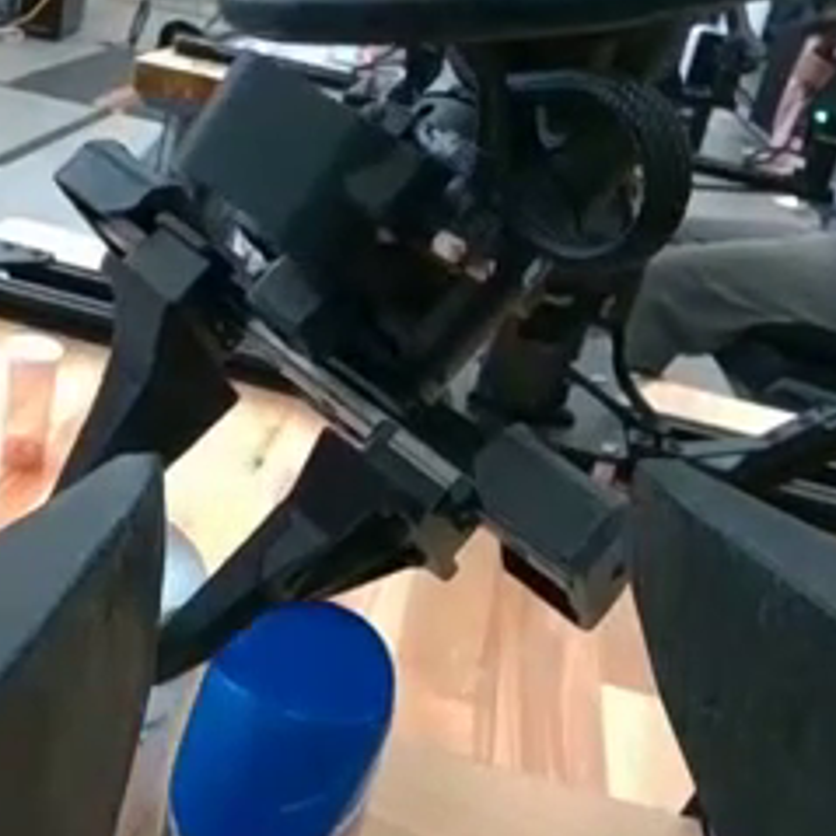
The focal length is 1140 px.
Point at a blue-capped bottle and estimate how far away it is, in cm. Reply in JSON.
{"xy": [288, 722], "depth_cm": 22.2}
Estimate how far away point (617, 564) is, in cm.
28.2
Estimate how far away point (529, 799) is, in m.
0.342
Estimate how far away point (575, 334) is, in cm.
65.0
